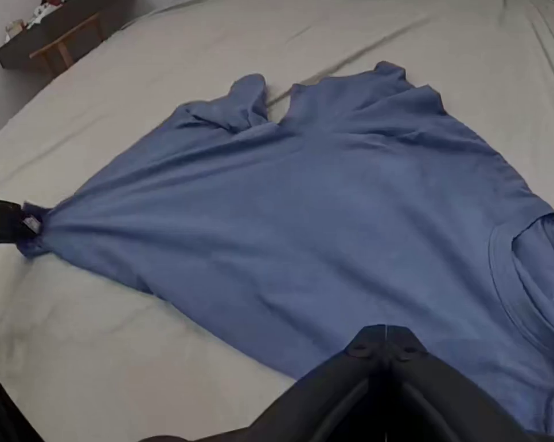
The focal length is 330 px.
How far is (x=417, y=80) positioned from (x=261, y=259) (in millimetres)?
344

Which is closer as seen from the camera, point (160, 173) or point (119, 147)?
point (160, 173)

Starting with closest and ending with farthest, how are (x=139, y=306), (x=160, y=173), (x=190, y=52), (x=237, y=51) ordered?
(x=139, y=306)
(x=160, y=173)
(x=237, y=51)
(x=190, y=52)

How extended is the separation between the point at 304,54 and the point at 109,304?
50.1 cm

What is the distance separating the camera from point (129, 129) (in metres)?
0.522

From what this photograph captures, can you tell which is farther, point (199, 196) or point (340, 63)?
point (340, 63)

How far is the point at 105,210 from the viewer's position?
38.8 cm

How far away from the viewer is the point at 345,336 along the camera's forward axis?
221 mm

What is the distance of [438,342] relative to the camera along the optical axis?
0.197m

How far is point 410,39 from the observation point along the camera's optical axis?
515 millimetres

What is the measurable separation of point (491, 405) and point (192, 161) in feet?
1.323

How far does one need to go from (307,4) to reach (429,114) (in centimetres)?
66.1

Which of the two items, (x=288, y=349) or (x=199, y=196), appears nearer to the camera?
(x=288, y=349)

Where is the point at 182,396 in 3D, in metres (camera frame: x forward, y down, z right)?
(0.234, 0.135, -0.082)

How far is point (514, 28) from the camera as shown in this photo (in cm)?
49.3

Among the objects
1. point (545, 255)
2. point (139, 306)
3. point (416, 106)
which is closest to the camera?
point (545, 255)

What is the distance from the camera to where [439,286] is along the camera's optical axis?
0.728 ft

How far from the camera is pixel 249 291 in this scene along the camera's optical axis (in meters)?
0.275

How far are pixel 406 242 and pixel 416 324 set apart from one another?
0.247 feet

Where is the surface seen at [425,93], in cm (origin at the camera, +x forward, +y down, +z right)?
(36.3, -16.5, 18.2)

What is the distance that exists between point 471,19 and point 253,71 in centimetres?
50.7

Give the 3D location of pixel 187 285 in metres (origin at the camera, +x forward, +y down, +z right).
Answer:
(0.295, 0.058, -0.084)

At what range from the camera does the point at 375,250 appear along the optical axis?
262 mm
